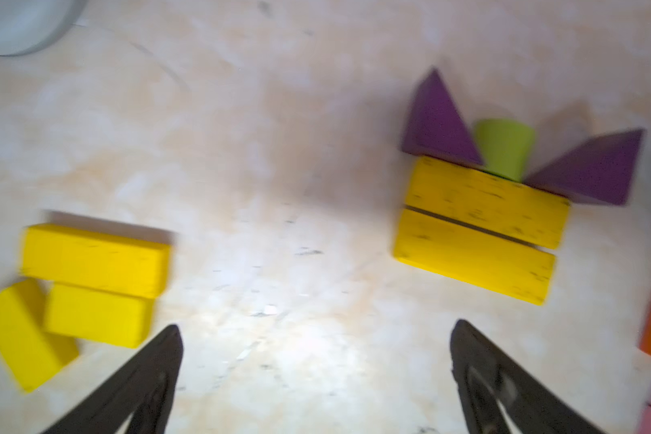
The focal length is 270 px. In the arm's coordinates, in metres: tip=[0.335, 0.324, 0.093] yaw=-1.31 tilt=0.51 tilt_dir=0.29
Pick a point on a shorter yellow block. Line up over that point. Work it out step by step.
Shorter yellow block: at (89, 314)
Where the gripper would land: (312, 278)
Offset right in the picture ≈ -0.140 m
Offset up in the picture ≈ -0.020 m
Picture right, in the arm's axes = (cos(yaw), sin(yaw)) = (cos(-1.31), sin(-1.31)) = (0.258, -0.966)
Picture up, in the arm's axes = (-sin(yaw), cos(yaw)) = (0.966, 0.258)
Move = offset right · picture right + offset up · picture up = -0.140 · (0.258, -0.966) + (-0.020) · (0.966, 0.258) = (-0.055, 0.130) m
New position = tip + move = (0.335, 0.324) + (-0.055, 0.130) = (0.280, 0.454) m
Length of the move = √((-0.055)² + 0.130²) = 0.141 m
Lined up already (within 0.02 m)? 0.141 ≥ 0.02, so no
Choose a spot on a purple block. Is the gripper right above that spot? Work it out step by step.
Purple block: at (436, 136)
Where the gripper would land: (312, 278)
Offset right in the picture ≈ 0.069 m
Offset up in the picture ≈ 0.082 m
Picture right, in the arm's axes = (cos(yaw), sin(yaw)) = (cos(-1.31), sin(-1.31)) = (0.258, -0.966)
Picture up, in the arm's axes = (-sin(yaw), cos(yaw)) = (0.966, 0.258)
Move = offset right · picture right + offset up · picture up = 0.069 · (0.258, -0.966) + 0.082 · (0.966, 0.258) = (0.097, -0.045) m
New position = tip + move = (0.335, 0.324) + (0.097, -0.045) = (0.432, 0.279) m
Length of the move = √(0.097² + (-0.045)²) = 0.107 m
Lined up (within 0.02 m)? 0.107 ≥ 0.02, so no
